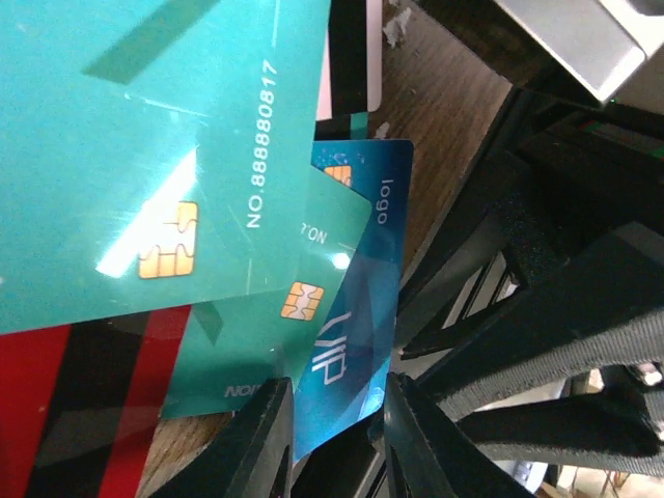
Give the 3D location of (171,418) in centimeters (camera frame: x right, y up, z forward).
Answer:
(-3.1, -3.2, 7.7)

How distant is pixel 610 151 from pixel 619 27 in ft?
0.141

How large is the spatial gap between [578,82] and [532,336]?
48 millimetres

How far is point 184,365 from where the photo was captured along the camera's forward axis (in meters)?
0.075

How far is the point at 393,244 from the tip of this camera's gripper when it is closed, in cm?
4.4

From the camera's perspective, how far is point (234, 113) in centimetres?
6.4

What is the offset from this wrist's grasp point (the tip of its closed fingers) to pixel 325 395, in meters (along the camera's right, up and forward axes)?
(-0.004, -0.005, 0.018)

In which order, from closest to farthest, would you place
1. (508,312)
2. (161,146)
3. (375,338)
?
(161,146) → (508,312) → (375,338)

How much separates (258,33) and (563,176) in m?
0.076

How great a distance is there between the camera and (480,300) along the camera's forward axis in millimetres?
192

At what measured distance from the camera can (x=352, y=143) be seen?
9.1 centimetres

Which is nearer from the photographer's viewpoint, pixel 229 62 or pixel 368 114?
pixel 229 62

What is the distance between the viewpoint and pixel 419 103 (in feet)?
0.368

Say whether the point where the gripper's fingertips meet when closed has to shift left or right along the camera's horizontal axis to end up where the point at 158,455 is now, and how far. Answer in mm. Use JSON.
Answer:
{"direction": "left", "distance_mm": 35}

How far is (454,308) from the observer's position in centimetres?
17.1

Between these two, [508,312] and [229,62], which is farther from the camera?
[508,312]

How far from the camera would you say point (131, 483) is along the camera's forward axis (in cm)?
7.4

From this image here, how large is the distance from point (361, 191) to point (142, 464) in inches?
2.84

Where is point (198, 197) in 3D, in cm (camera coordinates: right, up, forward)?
(-2.1, 0.9, 6.3)

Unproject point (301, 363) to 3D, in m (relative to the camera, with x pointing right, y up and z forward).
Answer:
(-0.009, -0.028, 0.102)

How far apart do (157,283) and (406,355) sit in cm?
9.3

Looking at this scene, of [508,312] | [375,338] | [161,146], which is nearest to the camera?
[161,146]

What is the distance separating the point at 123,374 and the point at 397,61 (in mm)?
90

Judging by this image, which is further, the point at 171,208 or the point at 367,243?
the point at 367,243

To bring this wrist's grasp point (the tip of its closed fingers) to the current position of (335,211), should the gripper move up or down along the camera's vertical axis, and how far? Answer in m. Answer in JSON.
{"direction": "up", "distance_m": 0.044}

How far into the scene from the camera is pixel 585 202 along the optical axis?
9.2cm

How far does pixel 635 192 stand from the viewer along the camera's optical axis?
0.081 m
